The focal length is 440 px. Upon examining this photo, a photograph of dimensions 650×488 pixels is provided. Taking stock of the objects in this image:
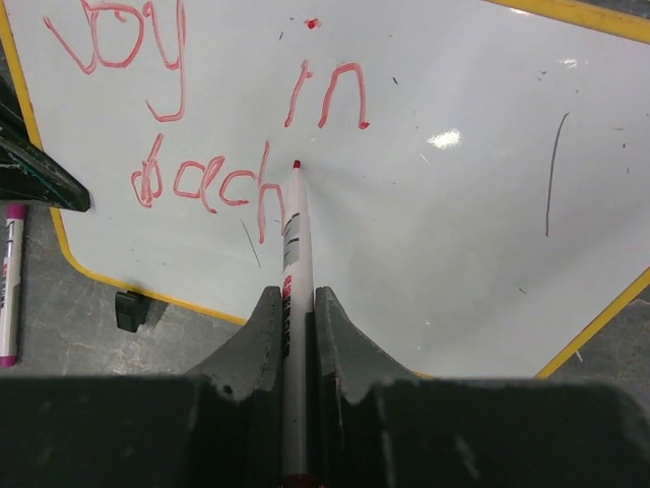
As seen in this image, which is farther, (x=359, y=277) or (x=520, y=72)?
(x=359, y=277)

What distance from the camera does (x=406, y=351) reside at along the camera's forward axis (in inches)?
10.54

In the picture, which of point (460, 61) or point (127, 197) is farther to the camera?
point (127, 197)

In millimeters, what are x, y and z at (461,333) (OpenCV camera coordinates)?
(76, 50, 249)

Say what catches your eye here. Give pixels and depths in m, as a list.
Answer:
- red marker (293, 254): 0.153 m
- purple marker (9, 285): 0.284 m
- whiteboard (447, 203): 0.195 m

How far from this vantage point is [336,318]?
11.2 centimetres

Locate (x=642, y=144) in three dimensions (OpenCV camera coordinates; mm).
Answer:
(116, -36, 164)

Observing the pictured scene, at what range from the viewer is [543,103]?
0.16 m

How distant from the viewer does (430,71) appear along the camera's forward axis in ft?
0.53

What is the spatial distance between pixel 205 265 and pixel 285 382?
16.3cm

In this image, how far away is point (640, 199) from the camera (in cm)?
17.8

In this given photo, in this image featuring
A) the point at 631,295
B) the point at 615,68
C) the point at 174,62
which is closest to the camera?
the point at 615,68

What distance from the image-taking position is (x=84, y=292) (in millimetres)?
296

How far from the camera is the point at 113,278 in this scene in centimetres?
27.5

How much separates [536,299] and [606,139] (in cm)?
8.7

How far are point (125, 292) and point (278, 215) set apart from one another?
13.2 cm

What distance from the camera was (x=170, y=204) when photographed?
226mm
